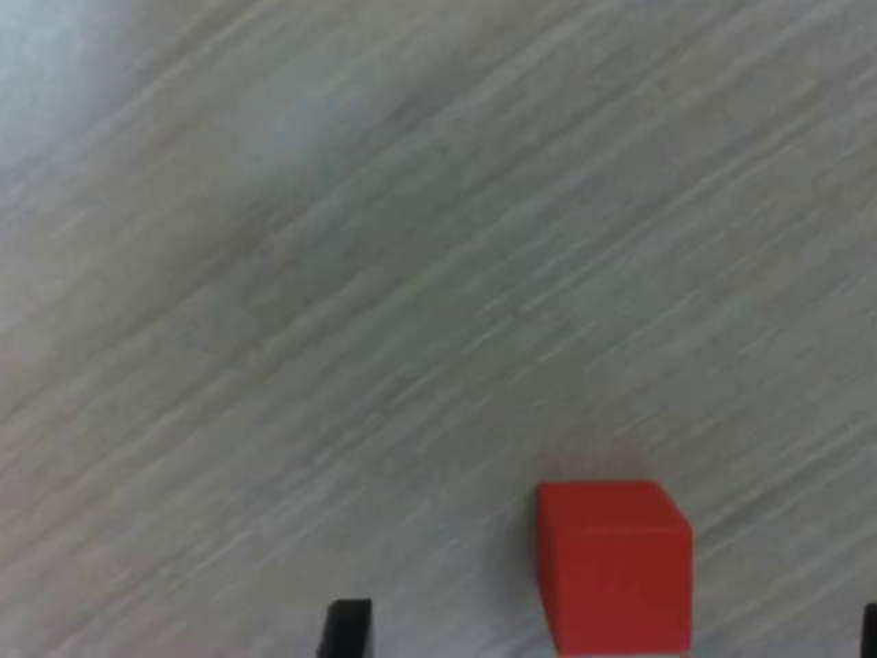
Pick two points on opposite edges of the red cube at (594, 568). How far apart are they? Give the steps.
Real size ≈ 3.2 cm
Opposite edges: (537, 569), (692, 567)
Size in the image = √((692 - 537)² + (569 - 567)²) = 155 px
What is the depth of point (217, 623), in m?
0.19
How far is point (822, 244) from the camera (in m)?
0.17
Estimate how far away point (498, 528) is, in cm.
18.3
